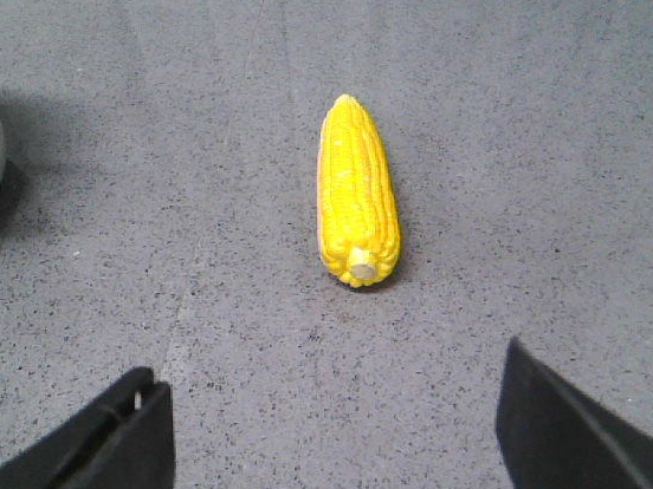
How do pixel (627, 197) and the corn at (359, 193) compare, which is closer to the camera?
Answer:
The corn at (359, 193) is the nearer one.
How far away does pixel (40, 364) sit from the point where this was shot (cm)?
Answer:
Approximately 33.3 cm.
What's the straight distance from pixel (458, 130) over to the corn at (359, 193) (cm)?
Answer:
Somewhere around 15.9 cm.
Calculate the distance from pixel (40, 364) to pixel (277, 307). [cm]
Answer:
That's roughly 13.8 cm.
Give me the range from the camera to pixel (78, 52). [cm]
Answer:
It's about 57.2 cm away.
Which would the camera see as farther away: pixel (458, 130) or pixel (277, 318)?
Answer:
Pixel (458, 130) lies farther out.
